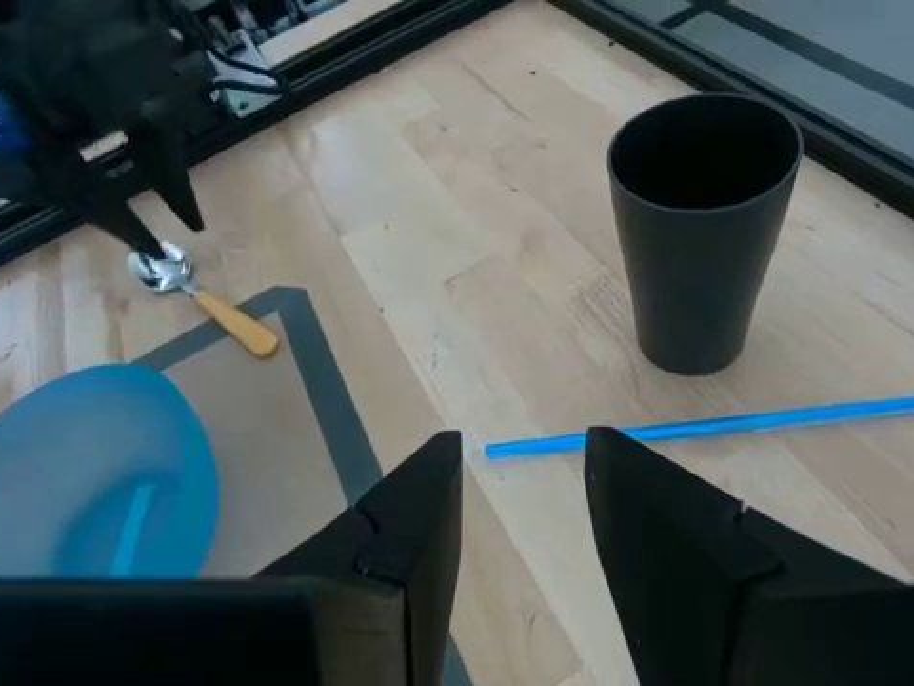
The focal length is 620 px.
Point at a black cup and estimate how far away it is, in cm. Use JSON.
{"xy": [707, 153], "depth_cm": 29.0}
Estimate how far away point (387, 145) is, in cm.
54.3
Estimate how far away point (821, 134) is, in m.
0.392
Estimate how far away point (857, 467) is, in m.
0.288
